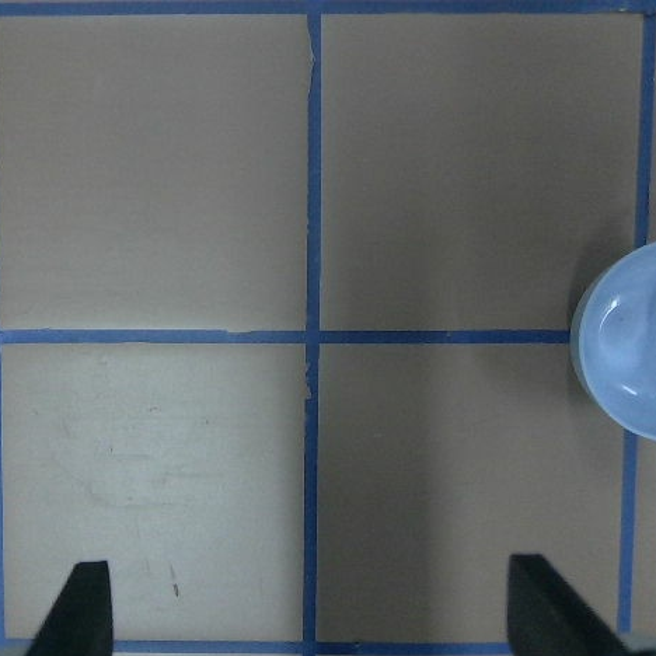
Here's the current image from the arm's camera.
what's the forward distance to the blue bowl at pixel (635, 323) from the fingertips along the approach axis 32.1 centimeters ahead.
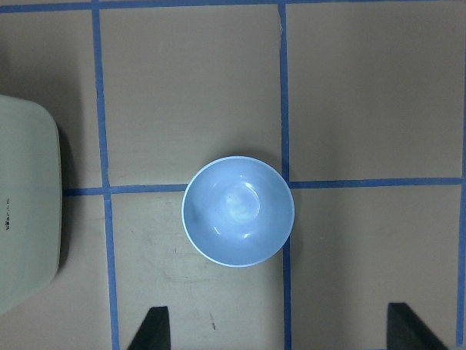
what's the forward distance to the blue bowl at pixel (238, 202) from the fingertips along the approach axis 32.1 centimeters ahead.
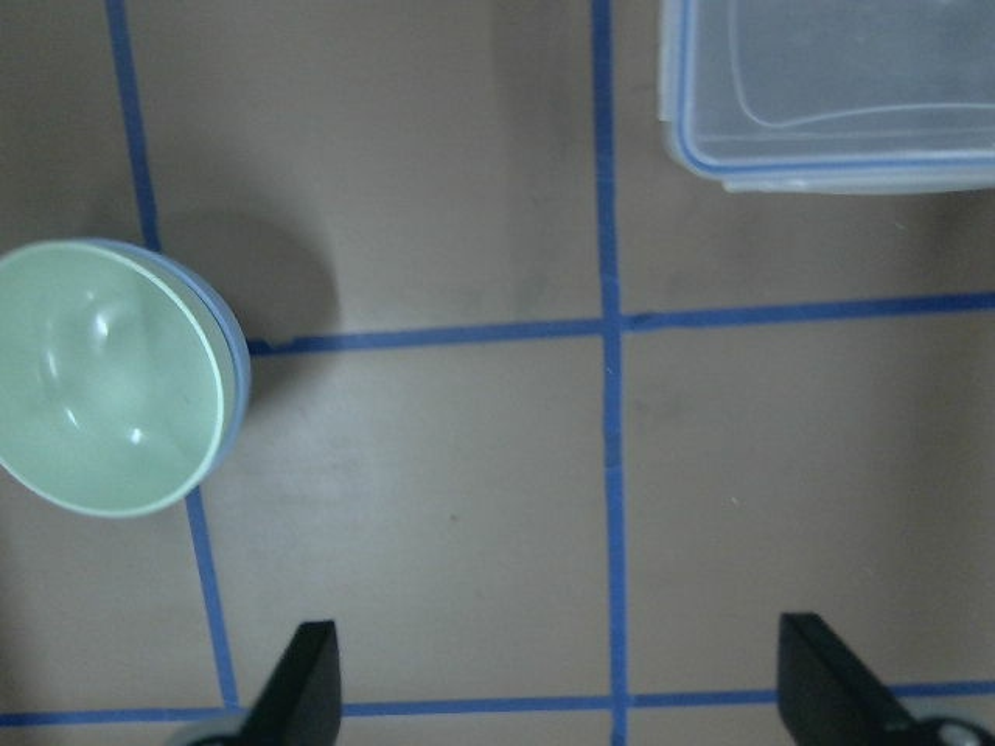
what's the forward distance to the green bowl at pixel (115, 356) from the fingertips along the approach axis 24.4 centimeters ahead.
